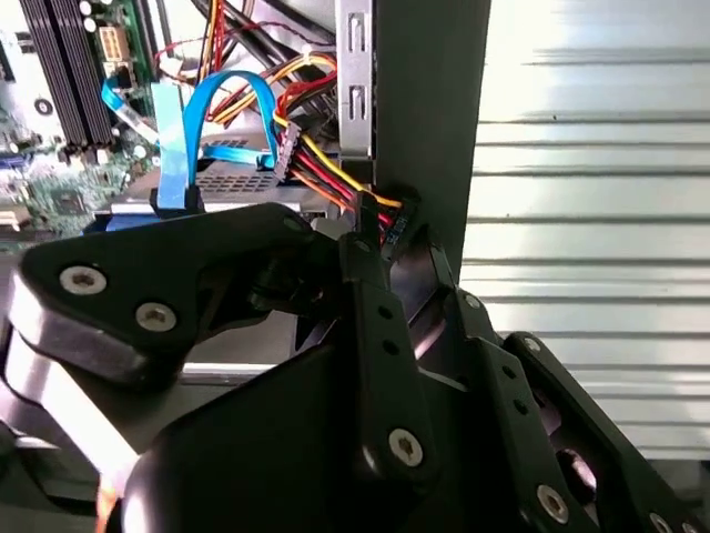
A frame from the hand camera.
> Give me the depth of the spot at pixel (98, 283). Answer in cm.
7.0 centimeters.
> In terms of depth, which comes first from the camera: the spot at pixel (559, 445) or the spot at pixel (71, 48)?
The spot at pixel (559, 445).
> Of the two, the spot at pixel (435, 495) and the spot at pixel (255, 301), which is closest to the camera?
The spot at pixel (435, 495).
